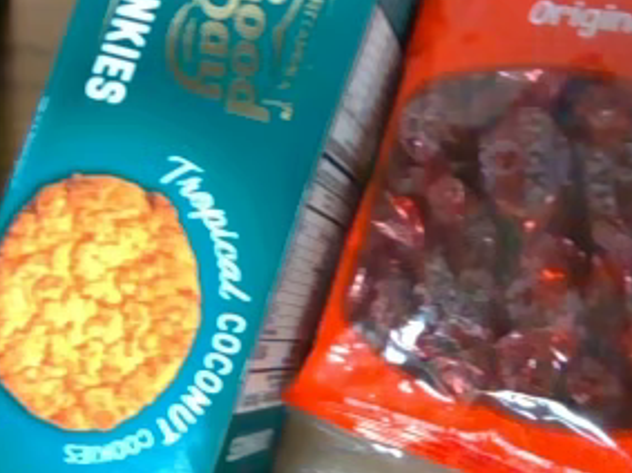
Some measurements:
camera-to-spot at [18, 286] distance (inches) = 7
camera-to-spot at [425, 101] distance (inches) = 7
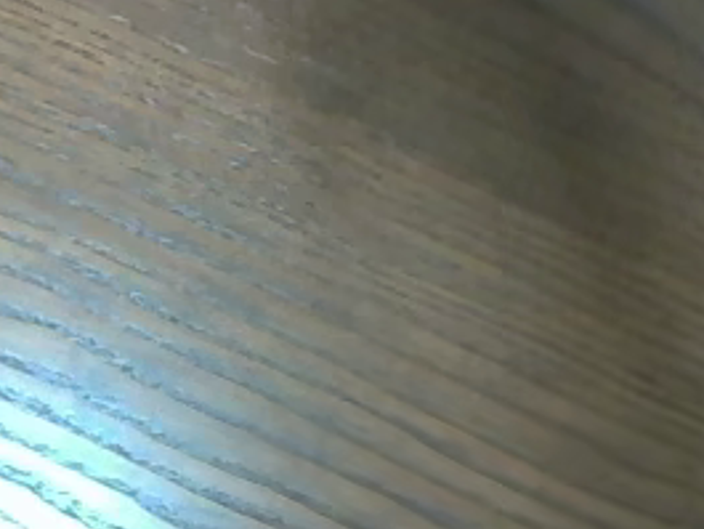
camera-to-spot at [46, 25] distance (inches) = 10
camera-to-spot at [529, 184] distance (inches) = 10
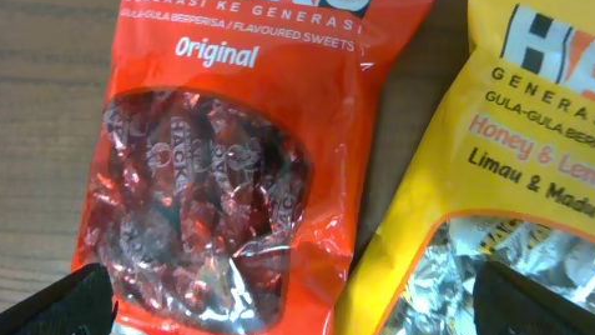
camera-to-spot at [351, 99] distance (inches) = 5
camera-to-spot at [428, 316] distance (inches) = 5
